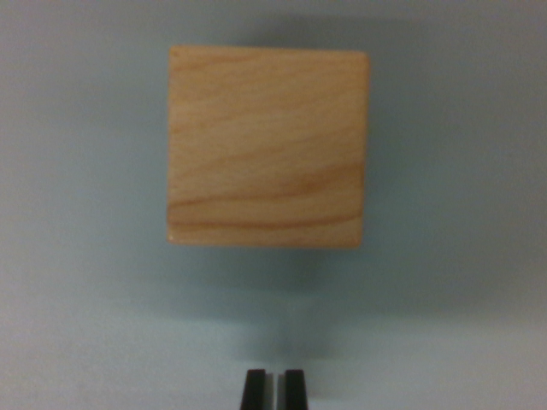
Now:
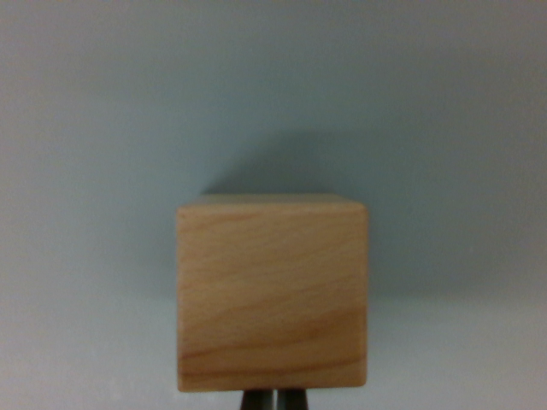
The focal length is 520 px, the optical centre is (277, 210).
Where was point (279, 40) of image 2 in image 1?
out of view
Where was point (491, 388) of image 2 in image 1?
[500, 71]
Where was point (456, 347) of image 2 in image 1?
[464, 25]
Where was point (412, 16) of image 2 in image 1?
out of view
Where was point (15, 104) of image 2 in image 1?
out of view
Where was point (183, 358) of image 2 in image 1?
moved
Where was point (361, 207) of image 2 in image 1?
moved
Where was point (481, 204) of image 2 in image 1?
out of view
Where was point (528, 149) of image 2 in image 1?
out of view
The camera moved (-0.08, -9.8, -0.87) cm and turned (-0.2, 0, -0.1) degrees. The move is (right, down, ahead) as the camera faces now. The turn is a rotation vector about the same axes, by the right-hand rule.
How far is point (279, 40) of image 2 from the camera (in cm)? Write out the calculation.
Match in image 1: out of view, so can't triangulate
Estimated depth ≈ 15.2 cm
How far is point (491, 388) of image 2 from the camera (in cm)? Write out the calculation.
Match in image 1: (500, 71)
Lens distortion: small
Without the rotation = (500, 71) rotated by (0.2, 0, 0.1) degrees = (500, 69)
Parallax in y = 69 - 388 = -319 px
Pixels from centre = 69 - 210 = -141 px
Depth = (focal length * move down - pixels from centre * move ahead) / parallax = (520 * (-9.8) - (-141) * (-0.87)) / (-319) = (-5096 - 122.67) / (-319) = -5218.67 / (-319) = 16.4 cm
